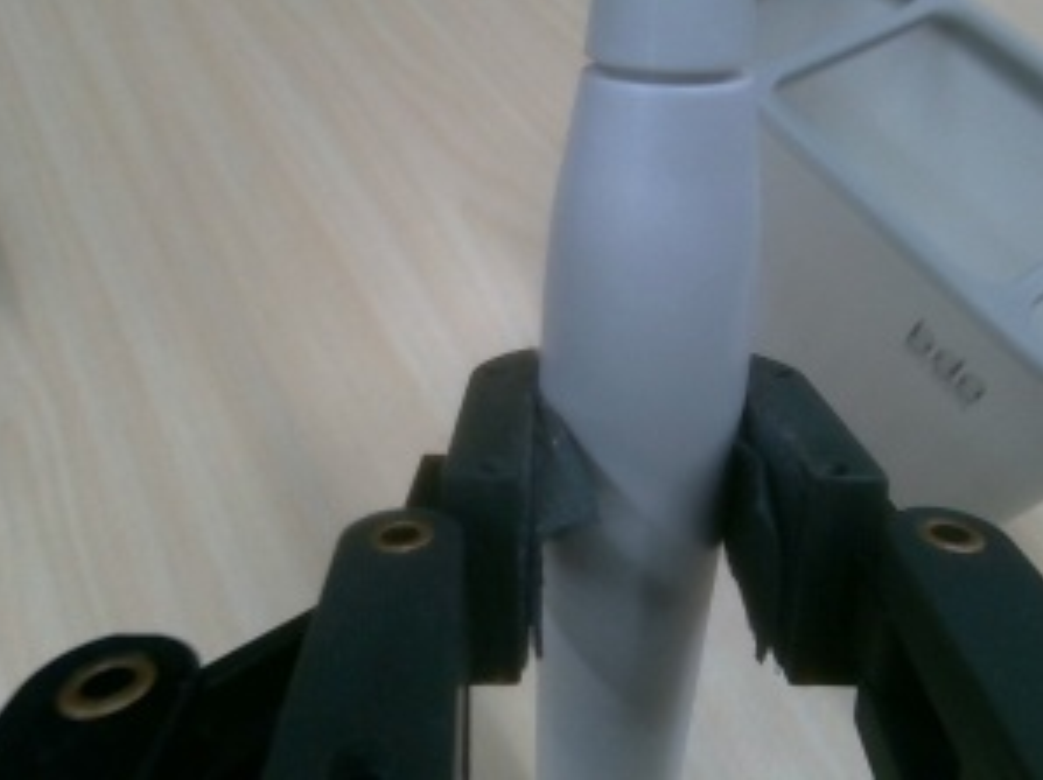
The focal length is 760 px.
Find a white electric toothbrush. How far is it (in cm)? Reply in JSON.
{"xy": [649, 278], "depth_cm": 7.9}
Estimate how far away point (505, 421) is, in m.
0.083
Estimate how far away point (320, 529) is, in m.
0.238
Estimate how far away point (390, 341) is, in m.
0.273
